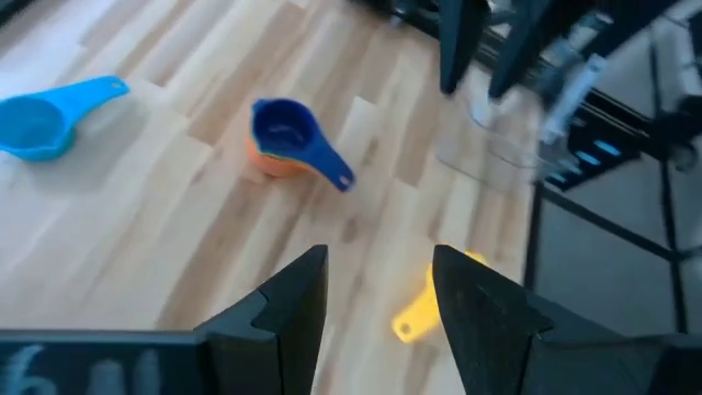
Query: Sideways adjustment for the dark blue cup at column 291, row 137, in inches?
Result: Estimate: 3.5 in to the left.
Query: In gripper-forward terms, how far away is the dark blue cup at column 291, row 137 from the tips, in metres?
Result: Still 0.342 m.
